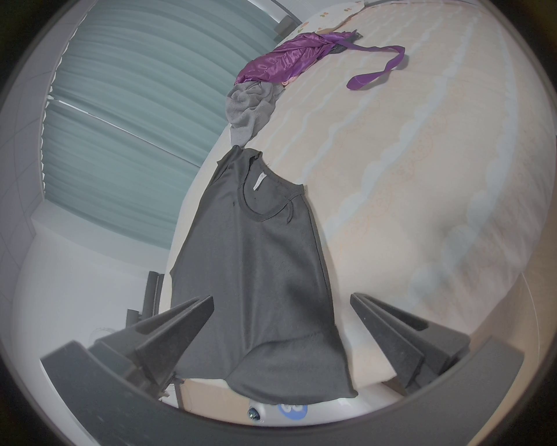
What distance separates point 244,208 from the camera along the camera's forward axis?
0.24 metres

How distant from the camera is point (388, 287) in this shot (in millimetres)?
76

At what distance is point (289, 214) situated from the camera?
0.16 meters

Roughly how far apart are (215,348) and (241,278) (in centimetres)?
12.3

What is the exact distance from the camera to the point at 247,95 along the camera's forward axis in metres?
0.30

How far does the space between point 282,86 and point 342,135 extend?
0.39 meters

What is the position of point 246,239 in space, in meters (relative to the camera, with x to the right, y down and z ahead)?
(-0.042, 0.022, 0.199)

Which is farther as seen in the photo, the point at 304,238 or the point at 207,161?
the point at 207,161

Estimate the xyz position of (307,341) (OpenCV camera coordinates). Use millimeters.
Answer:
(21, 83, 89)

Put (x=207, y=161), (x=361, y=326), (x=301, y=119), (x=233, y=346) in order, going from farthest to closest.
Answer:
(x=207, y=161) > (x=301, y=119) > (x=233, y=346) > (x=361, y=326)

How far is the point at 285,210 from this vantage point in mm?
166

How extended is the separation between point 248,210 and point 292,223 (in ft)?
0.32

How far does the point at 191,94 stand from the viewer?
1004mm

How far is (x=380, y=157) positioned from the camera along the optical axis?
0.10 meters

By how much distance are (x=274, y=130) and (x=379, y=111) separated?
21.6 cm

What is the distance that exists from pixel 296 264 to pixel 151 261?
2835 millimetres

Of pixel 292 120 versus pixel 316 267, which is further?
pixel 292 120

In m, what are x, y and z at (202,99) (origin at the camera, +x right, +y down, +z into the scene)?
(-0.711, -1.162, 1.073)

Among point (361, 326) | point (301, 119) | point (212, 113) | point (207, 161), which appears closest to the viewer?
point (361, 326)

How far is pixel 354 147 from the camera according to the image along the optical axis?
0.13 meters

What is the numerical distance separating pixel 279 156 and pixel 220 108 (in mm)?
1502

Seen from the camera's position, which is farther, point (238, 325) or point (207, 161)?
point (207, 161)

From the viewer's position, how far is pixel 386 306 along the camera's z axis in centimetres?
6.2
